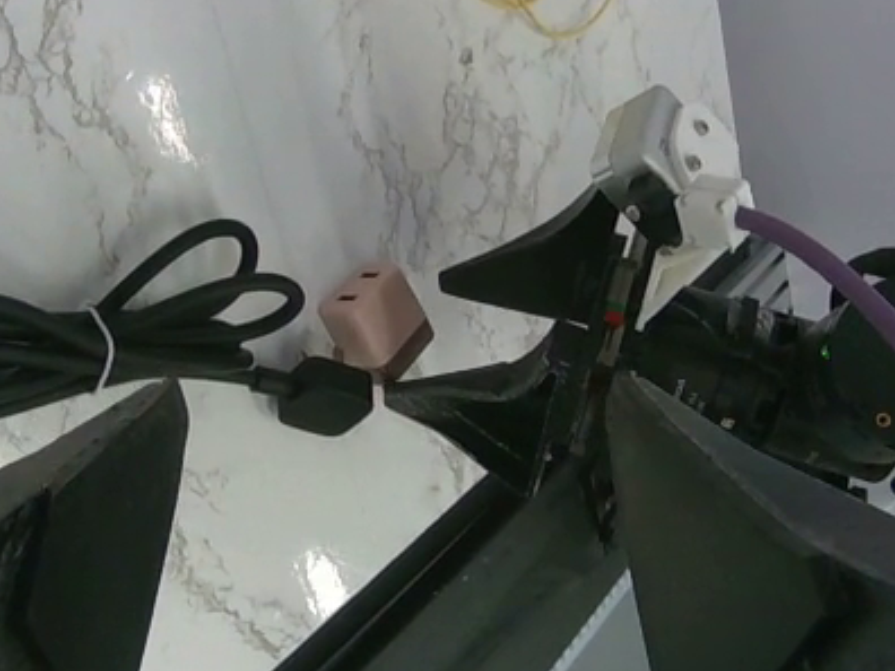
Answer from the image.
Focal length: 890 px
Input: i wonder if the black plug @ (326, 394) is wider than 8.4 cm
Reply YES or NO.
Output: NO
